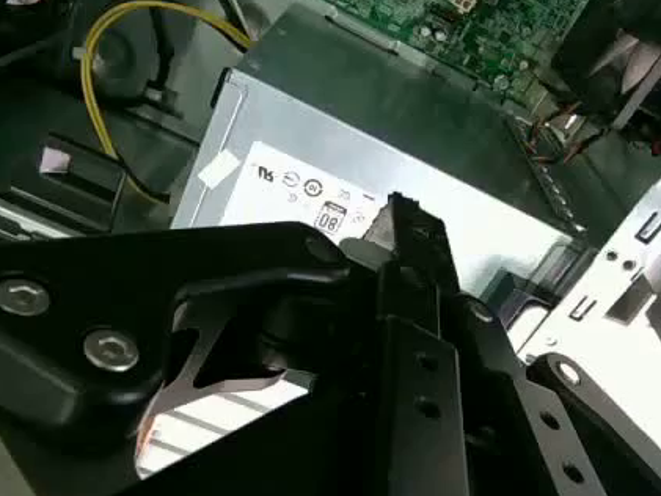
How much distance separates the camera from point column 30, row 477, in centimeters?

Approx. 7.0 cm.

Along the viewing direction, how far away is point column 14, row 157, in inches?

Approx. 10.6 in.

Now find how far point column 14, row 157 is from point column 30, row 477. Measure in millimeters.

Approx. 231 mm.

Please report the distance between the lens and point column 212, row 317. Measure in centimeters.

Approx. 10.2 cm.

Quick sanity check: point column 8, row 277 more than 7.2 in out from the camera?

Nope.

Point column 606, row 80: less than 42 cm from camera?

Yep.

